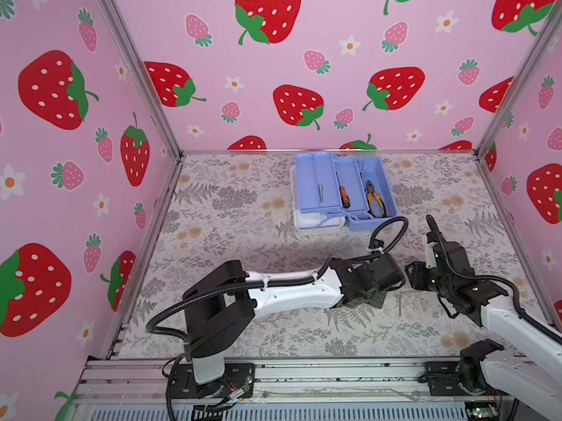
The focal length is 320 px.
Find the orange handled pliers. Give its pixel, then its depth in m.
(372, 194), 1.091 m
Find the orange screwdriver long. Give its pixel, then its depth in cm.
(344, 194), 100.2 cm
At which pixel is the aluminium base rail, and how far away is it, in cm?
(124, 392), 74.3 cm
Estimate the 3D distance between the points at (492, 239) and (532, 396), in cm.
54.0
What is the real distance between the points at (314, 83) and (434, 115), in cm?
45.6
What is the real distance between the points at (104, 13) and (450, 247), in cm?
103.9
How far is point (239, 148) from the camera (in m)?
1.268
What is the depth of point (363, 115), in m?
1.140
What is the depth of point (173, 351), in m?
0.802
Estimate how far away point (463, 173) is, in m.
1.185
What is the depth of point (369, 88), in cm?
106.9
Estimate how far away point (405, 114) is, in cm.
114.9
